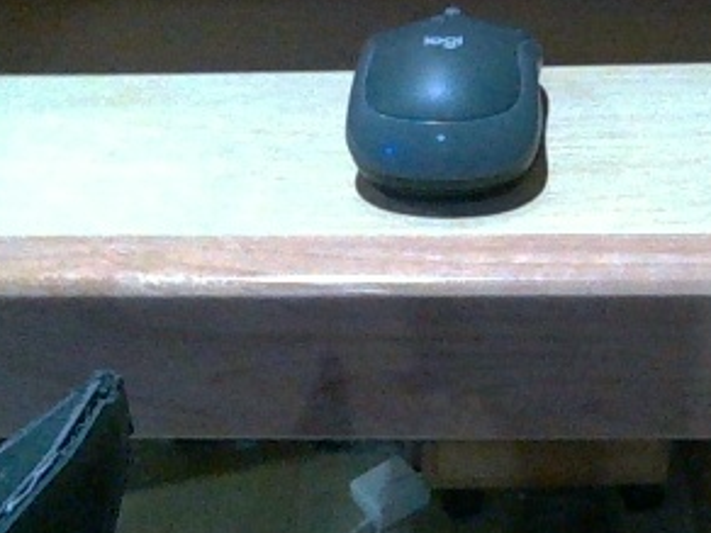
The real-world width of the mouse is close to 5.4 centimeters.
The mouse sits 25.7 centimeters from the camera.
